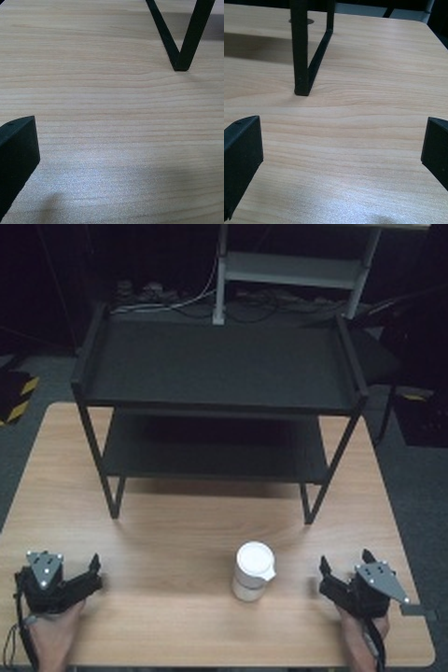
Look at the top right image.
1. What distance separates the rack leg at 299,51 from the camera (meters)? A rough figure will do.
0.26
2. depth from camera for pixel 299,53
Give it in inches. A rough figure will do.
10
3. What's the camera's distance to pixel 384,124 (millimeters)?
259
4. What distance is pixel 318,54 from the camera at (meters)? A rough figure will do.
0.40
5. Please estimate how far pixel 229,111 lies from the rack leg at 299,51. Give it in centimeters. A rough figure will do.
12
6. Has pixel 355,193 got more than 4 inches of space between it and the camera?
Yes.
